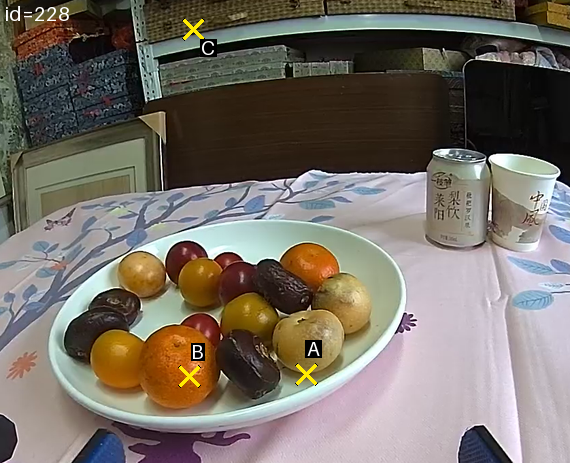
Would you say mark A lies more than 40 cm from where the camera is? nope
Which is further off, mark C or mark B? mark C
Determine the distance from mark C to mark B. around 116.4 cm
